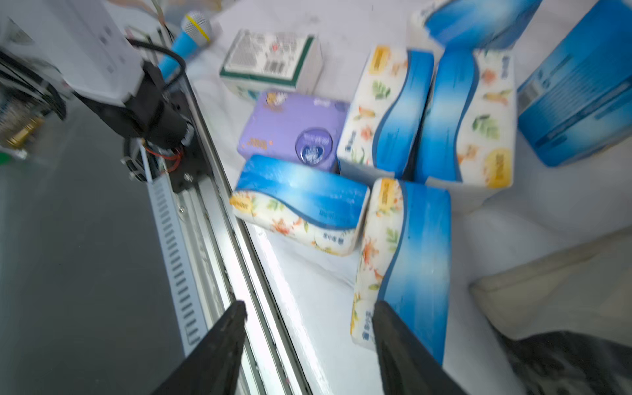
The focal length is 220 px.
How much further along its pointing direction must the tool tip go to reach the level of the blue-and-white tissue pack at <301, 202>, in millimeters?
Approx. 126 millimeters
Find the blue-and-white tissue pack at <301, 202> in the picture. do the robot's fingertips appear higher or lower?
Lower
